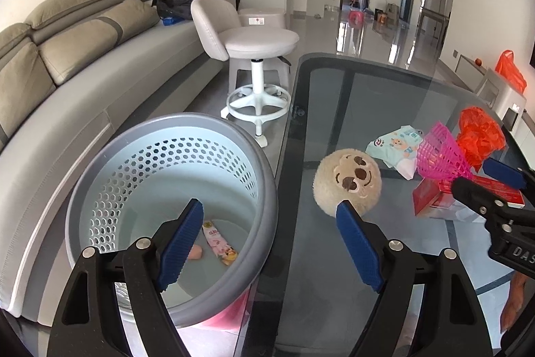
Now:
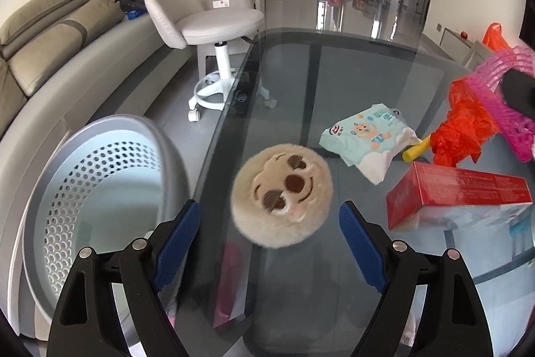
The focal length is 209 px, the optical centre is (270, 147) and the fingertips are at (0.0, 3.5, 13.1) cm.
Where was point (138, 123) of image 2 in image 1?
[217, 121]
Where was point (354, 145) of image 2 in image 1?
[392, 153]
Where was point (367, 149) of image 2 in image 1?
[401, 157]
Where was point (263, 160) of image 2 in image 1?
[337, 158]
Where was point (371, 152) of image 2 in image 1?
[404, 159]
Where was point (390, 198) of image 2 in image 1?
[416, 193]
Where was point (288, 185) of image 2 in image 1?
[356, 174]
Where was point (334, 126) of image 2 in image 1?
[377, 139]
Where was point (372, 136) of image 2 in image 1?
[404, 148]
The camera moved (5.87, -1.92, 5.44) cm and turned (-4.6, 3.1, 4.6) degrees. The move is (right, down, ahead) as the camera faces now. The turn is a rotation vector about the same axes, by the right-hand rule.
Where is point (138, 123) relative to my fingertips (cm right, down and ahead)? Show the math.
In image 1: (217, 121)
Lens distortion: too large to triangulate
Depth by eye ~ 18.7 cm
Right of the camera ~ -13.8 cm
Down from the camera ~ -2.5 cm
From the fingertips = (right, down, depth) - fingertips = (-13.8, -2.5, 18.7) - (0.0, 3.5, 13.1) = (-13.8, -6.0, 5.6) cm
Between the fingers? no
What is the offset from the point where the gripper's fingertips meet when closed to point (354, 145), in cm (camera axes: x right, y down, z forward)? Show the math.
In image 1: (392, 153)
Lens distortion: too large to triangulate
Depth by eye ~ 16.4 cm
Right of the camera ~ 7.0 cm
Down from the camera ~ -0.2 cm
From the fingertips = (right, down, depth) - fingertips = (7.0, -0.2, 16.4) - (0.0, 3.5, 13.1) = (7.0, -3.7, 3.3) cm
Between the fingers? no
